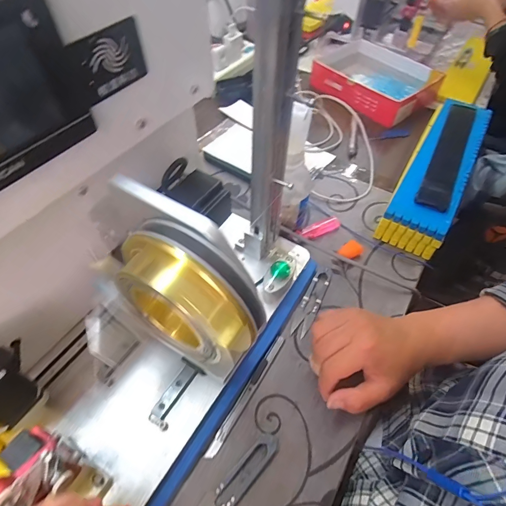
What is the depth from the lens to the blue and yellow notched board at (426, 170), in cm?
53.7
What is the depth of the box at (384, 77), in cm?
70.4
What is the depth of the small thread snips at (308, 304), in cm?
42.7
